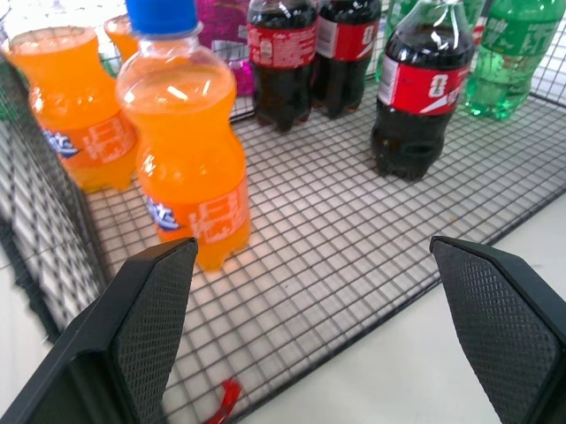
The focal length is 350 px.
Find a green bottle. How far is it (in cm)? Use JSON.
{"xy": [522, 26], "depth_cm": 30.9}
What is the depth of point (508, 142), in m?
0.345
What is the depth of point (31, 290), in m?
0.085
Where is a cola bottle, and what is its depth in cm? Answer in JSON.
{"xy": [281, 26], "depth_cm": 28.5}
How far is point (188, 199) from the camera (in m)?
0.190
